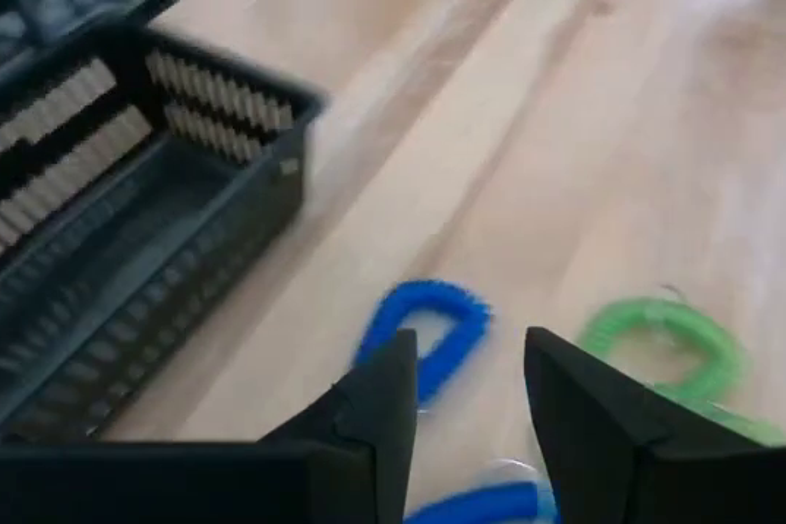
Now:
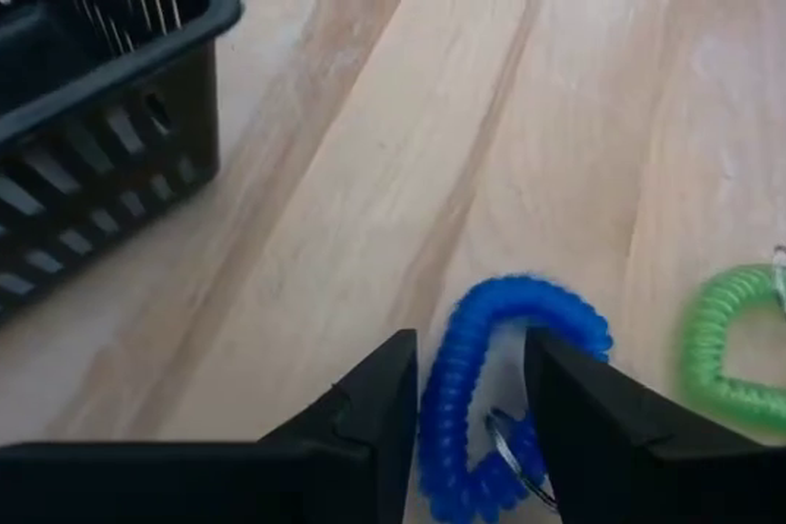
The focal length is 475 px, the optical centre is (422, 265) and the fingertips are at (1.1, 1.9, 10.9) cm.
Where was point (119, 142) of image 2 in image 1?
[237, 220]
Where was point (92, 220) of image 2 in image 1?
[219, 275]
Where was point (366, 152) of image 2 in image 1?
[388, 205]
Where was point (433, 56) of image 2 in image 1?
[447, 142]
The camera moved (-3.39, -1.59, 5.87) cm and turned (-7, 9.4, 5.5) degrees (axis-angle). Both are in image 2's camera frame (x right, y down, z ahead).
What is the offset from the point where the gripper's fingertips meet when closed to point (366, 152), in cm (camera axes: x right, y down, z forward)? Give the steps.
Match in image 1: (388, 205)
Lens distortion: small
Without the rotation = (388, 205) rotated by (7, -9.4, -5.5) degrees = (297, 150)
Parallax in x = 297 - 366 = -69 px
Pixels from centre = 297 - 422 = -125 px
Depth = (focal length * move right - pixels from centre * move ahead) / parallax = (475 * (-3.39) - (-125) * 5.87) / (-69) = (-1610.25 - (-733.75)) / (-69) = -876.5 / (-69) = 12.7 cm
Right of the camera = (x - centre x) * depth / focal length = (366 - 422) * 12.7 / 475 = -1.5 cm
Down from the camera = (y - centre y) * depth / focal length = (152 - 265) * 12.7 / 475 = -3.0 cm
From the fingertips = (right, down, depth) - fingertips = (-1.5, -3.0, 12.7) - (1.1, 1.9, 10.9) = (-2.6, -4.9, 1.8) cm
Would closing now pinch that exact spot? no
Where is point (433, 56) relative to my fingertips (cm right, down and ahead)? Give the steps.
Match in image 1: (447, 142)
Lens distortion: small
Without the rotation = (447, 142) rotated by (7, -9.4, -5.5) degrees = (353, 78)
Parallax in x = 353 - 433 = -80 px
Pixels from centre = 353 - 422 = -69 px
Depth = (focal length * move right - pixels from centre * move ahead) / parallax = (475 * (-3.39) - (-69) * 5.87) / (-80) = (-1610.25 - (-405.03)) / (-80) = -1205.22 / (-80) = 15.1 cm
Right of the camera = (x - centre x) * depth / focal length = (433 - 422) * 15.1 / 475 = 0.3 cm
Down from the camera = (y - centre y) * depth / focal length = (56 - 265) * 15.1 / 475 = -6.6 cm
From the fingertips = (right, down, depth) - fingertips = (0.3, -6.6, 15.1) - (1.1, 1.9, 10.9) = (-0.8, -8.5, 4.2) cm
Would closing now pinch that exact spot? no
